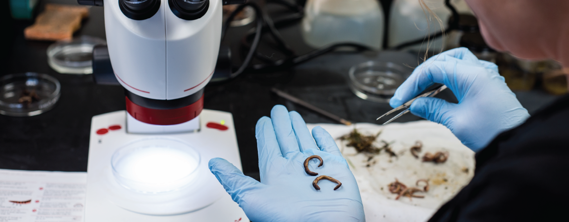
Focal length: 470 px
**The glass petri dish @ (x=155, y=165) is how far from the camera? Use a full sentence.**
From the lens, the glass petri dish @ (x=155, y=165) is about 51.3 centimetres away.

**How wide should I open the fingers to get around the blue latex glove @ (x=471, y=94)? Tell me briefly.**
Edge to edge, the blue latex glove @ (x=471, y=94) spans 8.3 centimetres.

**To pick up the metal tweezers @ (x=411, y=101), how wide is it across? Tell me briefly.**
The metal tweezers @ (x=411, y=101) have a width of 1.2 centimetres.

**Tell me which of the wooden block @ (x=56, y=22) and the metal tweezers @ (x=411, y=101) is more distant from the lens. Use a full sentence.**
Out of the wooden block @ (x=56, y=22) and the metal tweezers @ (x=411, y=101), the one further from the camera is the wooden block.

